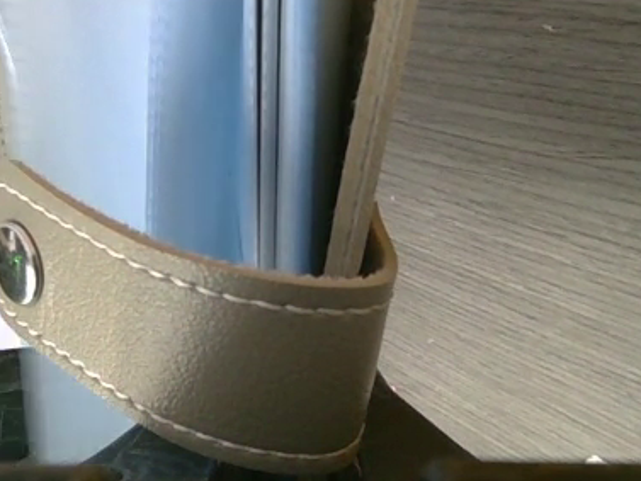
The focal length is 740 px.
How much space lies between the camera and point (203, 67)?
8.2cm

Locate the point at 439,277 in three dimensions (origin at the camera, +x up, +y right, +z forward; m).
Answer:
(-0.012, 0.037, 0.228)

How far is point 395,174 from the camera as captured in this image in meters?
0.23

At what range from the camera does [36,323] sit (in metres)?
0.09

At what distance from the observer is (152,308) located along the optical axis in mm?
71

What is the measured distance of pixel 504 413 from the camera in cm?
22.8

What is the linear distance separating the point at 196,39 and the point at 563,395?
16.2 centimetres

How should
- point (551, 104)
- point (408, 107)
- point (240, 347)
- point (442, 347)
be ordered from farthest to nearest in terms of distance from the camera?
1. point (442, 347)
2. point (408, 107)
3. point (551, 104)
4. point (240, 347)

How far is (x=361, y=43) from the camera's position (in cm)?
7.7

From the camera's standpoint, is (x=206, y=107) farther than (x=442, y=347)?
No

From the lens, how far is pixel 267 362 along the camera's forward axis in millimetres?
70

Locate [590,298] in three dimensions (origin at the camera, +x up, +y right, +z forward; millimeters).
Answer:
(-15, 68, 185)

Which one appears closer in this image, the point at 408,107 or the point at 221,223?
the point at 221,223

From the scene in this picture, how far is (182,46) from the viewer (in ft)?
0.27

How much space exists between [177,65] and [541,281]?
0.14 meters

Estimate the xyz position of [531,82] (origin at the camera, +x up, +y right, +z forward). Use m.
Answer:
(0.038, 0.050, 0.175)

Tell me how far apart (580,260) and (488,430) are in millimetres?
79

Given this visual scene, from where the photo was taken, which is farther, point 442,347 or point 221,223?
point 442,347

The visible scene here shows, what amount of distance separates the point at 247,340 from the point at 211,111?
0.094 feet

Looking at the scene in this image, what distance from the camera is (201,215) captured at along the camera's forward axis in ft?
0.29

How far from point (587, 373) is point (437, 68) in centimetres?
9.0

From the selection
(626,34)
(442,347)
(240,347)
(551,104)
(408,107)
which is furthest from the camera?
(442,347)

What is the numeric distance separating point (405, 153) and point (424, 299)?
1.95 inches
